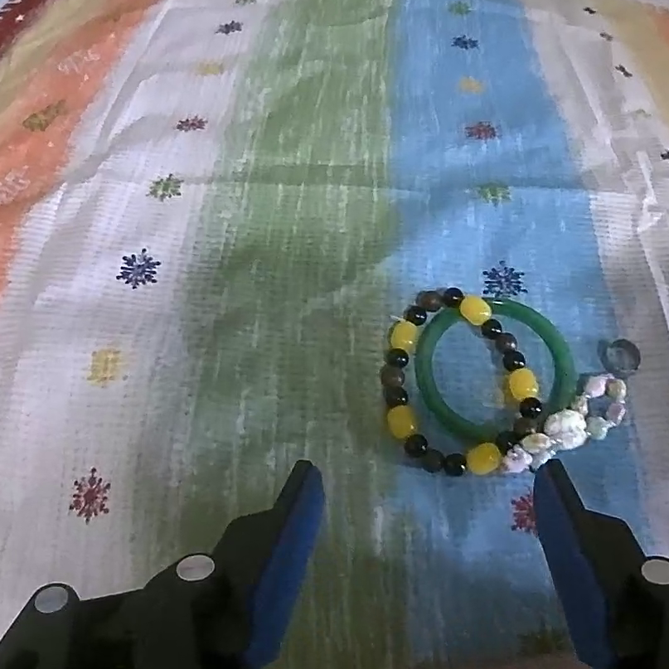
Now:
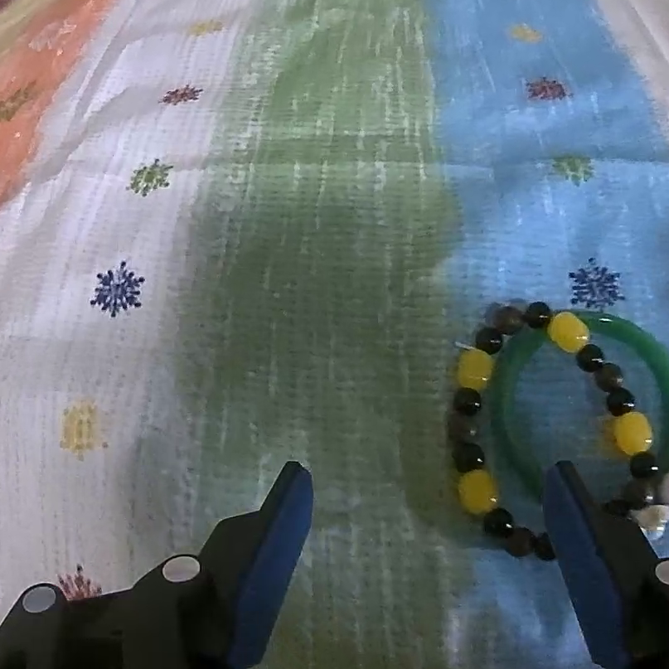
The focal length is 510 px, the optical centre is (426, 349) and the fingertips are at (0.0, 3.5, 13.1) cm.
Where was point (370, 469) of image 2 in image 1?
[323, 402]
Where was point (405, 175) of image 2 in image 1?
[362, 196]
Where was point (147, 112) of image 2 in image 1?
[163, 136]
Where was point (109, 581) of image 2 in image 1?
[118, 478]
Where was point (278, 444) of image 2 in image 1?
[256, 382]
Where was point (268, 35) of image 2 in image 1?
[261, 79]
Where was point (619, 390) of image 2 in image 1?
[512, 352]
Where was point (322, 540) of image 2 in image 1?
[283, 451]
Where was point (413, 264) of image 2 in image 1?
[362, 261]
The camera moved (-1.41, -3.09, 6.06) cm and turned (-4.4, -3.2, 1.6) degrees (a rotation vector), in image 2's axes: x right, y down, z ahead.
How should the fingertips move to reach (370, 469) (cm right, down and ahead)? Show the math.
Same point in image 1: (323, 402)
Lens distortion: small
With the camera's turn undone = (323, 402) rotated by (4.4, 3.2, -1.6) degrees = (354, 365)
Shift in y = 365 - 469 = -104 px
Pixels from centre = 365 - 349 = 16 px
Depth = (focal length * move down - pixels from centre * move ahead) / shift = (510 * (-3.09) - 16 * 6.06) / (-104) = (-1575.9 - 96.96) / (-104) = -1672.86 / (-104) = 16.1 cm
Right of the camera = (x - centre x) * depth / focal length = (370 - 426) * 16.1 / 510 = -1.8 cm
Down from the camera = (y - centre y) * depth / focal length = (469 - 349) * 16.1 / 510 = 3.8 cm
From the fingertips = (right, down, depth) - fingertips = (-1.8, 3.8, 16.1) - (0.0, 3.5, 13.1) = (-1.8, 0.3, 3.0) cm
If I closed now, would that point be between the fingertips? no
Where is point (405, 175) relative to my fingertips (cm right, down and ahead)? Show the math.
Same point in image 1: (362, 196)
Lens distortion: too large to triangulate
Depth by eye ≈ 20.6 cm
Right of the camera ≈ -0.9 cm
Down from the camera ≈ -7.3 cm
From the fingertips = (right, down, depth) - fingertips = (-0.9, -7.3, 20.6) - (0.0, 3.5, 13.1) = (-0.9, -10.8, 7.5) cm
If I closed now, would that point be between the fingertips? no
